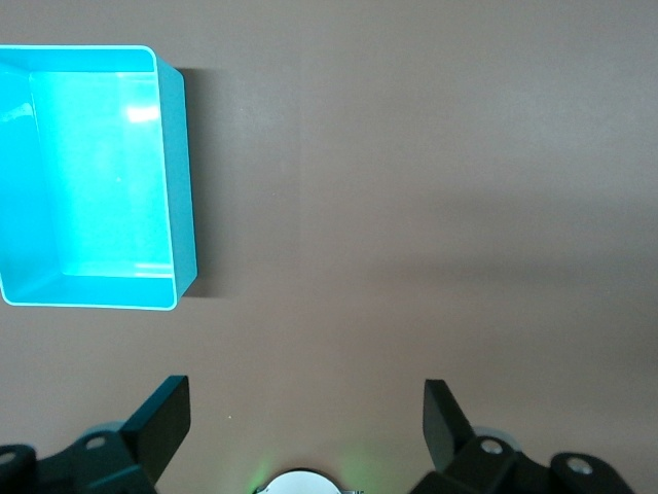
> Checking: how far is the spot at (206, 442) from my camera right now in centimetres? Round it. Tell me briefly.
The distance from the camera to the spot at (206, 442) is 69 cm.
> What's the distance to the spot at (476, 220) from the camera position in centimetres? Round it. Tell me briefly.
From where the picture was taken, the spot at (476, 220) is about 58 cm away.
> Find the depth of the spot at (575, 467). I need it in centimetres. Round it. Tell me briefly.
The spot at (575, 467) sits 10 cm from the camera.
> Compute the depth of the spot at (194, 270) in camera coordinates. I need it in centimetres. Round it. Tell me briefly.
The spot at (194, 270) is at a depth of 61 cm.
